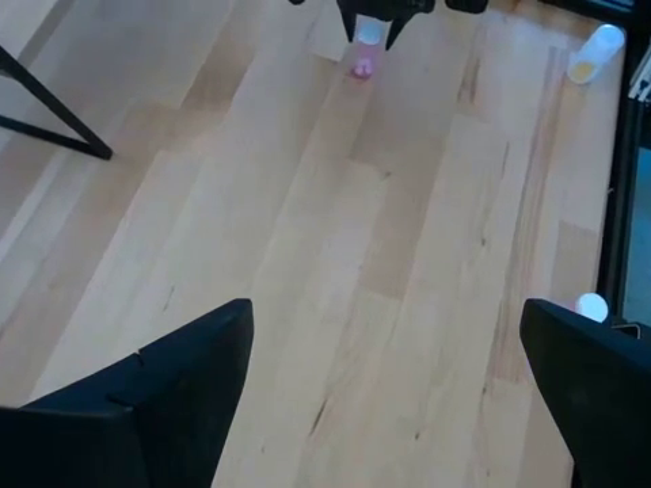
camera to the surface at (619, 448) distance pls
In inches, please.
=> Its depth is about 2.7 inches.
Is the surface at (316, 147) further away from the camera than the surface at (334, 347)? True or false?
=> true
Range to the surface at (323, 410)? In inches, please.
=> Close to 15.2 inches.
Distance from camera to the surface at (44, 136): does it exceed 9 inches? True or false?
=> true
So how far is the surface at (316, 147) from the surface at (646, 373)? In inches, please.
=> Around 16.8 inches, point to point.
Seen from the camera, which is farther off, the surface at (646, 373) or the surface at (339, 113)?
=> I think the surface at (339, 113).
